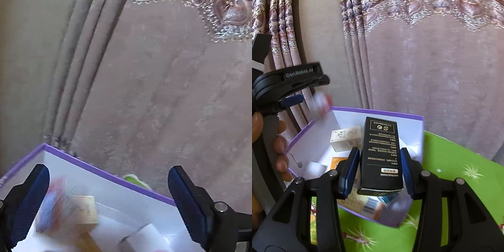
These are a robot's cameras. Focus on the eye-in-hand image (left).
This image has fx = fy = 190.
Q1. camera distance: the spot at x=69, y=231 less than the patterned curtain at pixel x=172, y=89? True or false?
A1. true

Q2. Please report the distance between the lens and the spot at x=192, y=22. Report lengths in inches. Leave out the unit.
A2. 17.9

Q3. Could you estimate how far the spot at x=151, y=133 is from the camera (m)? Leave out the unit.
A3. 0.612

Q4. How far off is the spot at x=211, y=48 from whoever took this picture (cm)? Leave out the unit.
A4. 43.5

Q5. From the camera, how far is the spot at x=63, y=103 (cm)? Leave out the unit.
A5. 69.5

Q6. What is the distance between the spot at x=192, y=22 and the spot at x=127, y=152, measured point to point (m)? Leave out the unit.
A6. 0.496

